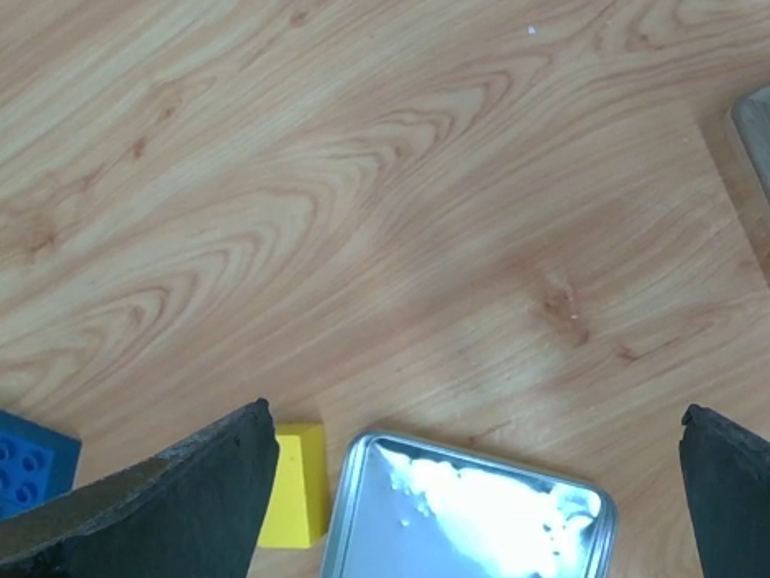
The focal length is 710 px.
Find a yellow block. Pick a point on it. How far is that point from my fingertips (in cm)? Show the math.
Where the fingertips would meet: at (477, 420), depth ≈ 14.9 cm
Yellow block: at (299, 503), depth ≈ 30.4 cm
Ahead = object depth - fingertip depth = 30.4 - 14.9 = 15.5 cm
Right of the fingertips ≈ -7.8 cm
Down from the fingertips ≈ 5.4 cm
Straight-line distance = √(ahead² + right² + down²) = √(15.5² + (-7.8)² + 5.4²) = 18.2 cm
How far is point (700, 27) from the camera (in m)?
0.28
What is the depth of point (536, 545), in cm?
30.9
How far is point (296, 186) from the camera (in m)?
0.32
